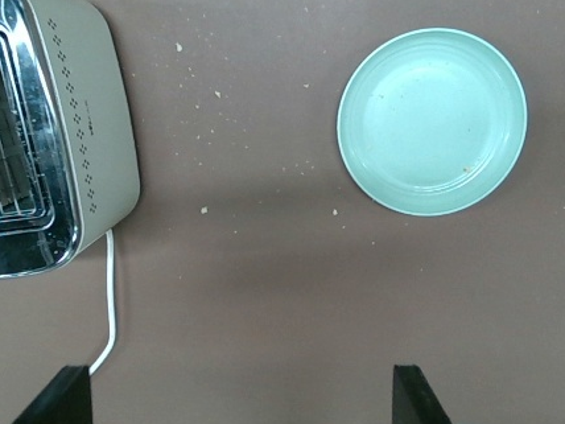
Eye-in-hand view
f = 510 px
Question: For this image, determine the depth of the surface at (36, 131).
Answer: I'd say 15.6 in.

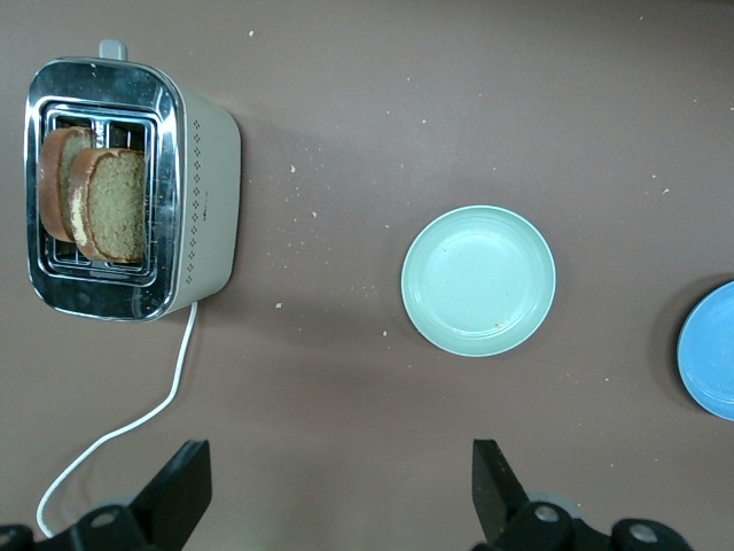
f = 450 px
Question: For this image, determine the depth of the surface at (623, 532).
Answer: I'd say 3.8 in.

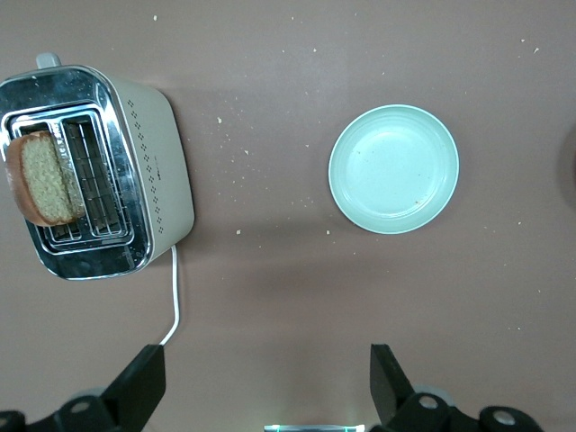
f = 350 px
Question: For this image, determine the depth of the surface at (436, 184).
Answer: I'd say 21.5 in.

